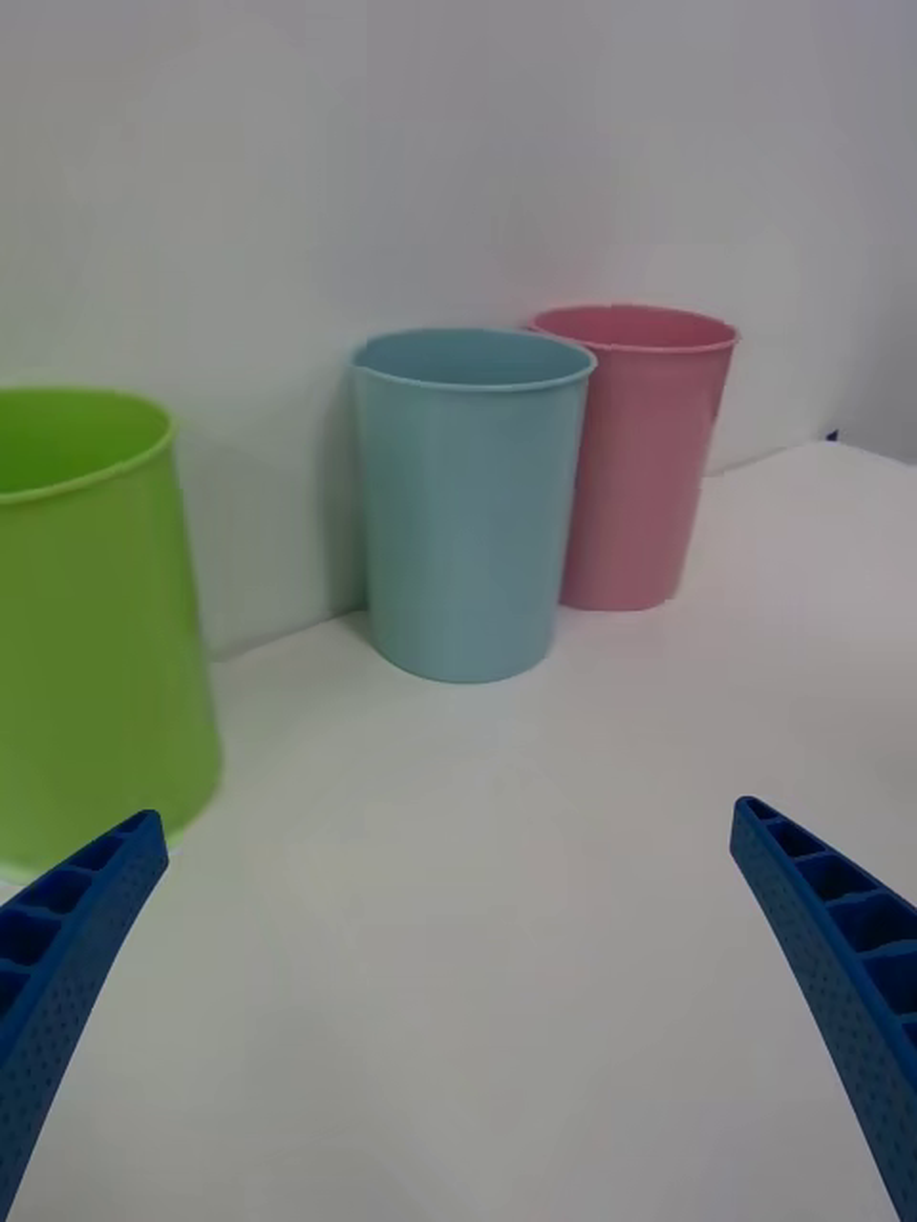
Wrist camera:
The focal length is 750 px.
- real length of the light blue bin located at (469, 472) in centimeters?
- 26.2 cm
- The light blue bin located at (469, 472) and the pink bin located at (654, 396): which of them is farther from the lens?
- the pink bin
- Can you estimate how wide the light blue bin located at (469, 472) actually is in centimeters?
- 14.4 cm
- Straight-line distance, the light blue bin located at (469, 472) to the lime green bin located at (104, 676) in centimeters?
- 24.1 cm
